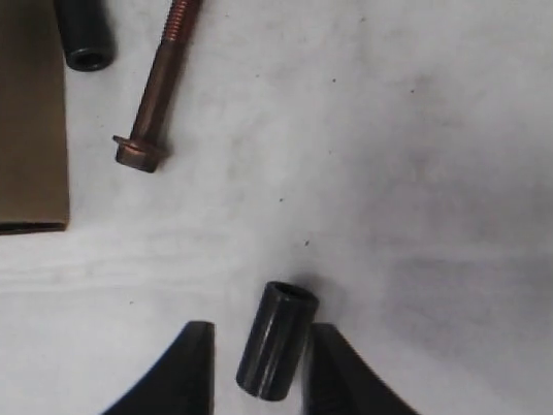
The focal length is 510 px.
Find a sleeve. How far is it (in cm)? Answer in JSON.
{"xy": [277, 339], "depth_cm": 15.3}
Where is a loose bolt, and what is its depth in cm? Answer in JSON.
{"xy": [159, 94], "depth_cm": 17.9}
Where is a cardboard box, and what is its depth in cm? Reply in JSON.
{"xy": [23, 125], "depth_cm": 19.2}
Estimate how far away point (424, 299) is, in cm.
15.0
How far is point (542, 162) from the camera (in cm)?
13.6
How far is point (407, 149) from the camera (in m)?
0.152
